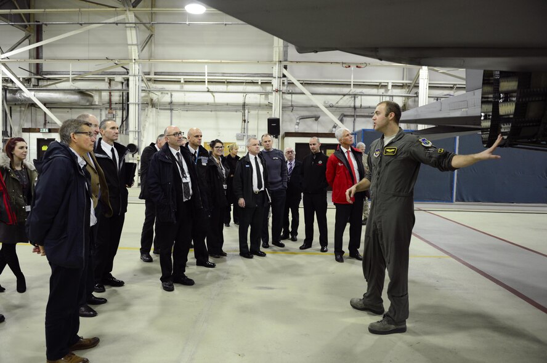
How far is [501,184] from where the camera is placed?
1182 centimetres

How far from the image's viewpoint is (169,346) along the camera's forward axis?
2613 millimetres

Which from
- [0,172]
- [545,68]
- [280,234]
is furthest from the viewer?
[280,234]

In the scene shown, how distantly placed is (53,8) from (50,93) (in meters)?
3.88

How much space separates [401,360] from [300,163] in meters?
4.19

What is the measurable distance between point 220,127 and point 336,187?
11.4 meters

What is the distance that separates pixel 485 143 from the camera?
9.64 ft

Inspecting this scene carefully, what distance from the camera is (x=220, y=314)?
3.19 m

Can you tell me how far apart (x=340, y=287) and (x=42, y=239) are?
2.95 meters

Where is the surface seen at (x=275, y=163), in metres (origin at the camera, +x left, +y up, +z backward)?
(-0.02, 0.28, -5.69)

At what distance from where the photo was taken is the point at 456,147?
38.7 ft

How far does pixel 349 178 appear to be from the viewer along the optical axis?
5.05 metres

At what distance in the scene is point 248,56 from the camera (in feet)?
49.7

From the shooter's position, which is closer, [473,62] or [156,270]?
[473,62]

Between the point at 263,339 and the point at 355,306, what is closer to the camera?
the point at 263,339

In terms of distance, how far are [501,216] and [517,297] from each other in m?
6.49

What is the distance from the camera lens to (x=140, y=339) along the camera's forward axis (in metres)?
2.72

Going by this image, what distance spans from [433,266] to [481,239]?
7.68 ft

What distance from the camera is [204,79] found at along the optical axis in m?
15.2

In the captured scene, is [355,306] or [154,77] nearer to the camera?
[355,306]

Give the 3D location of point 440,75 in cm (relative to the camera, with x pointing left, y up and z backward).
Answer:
(-728, 464, -1553)

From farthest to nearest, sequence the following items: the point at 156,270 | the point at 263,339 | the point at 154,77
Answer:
the point at 154,77 > the point at 156,270 > the point at 263,339

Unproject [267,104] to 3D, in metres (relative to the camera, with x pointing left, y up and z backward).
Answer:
(0.28, 3.36, -15.57)
